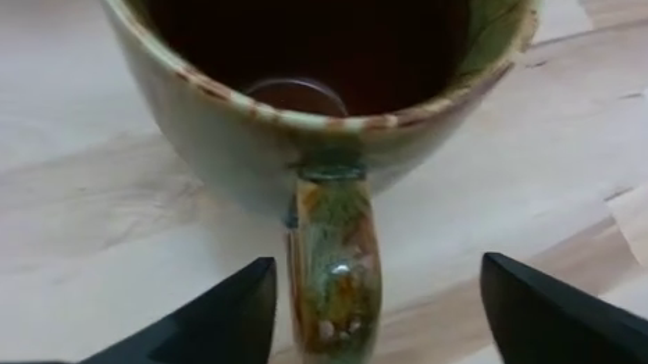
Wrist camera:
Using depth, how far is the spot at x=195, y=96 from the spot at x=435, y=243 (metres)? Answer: 0.141 m.
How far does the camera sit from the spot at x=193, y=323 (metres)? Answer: 0.070 m.
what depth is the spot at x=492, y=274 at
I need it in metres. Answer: 0.097 m.
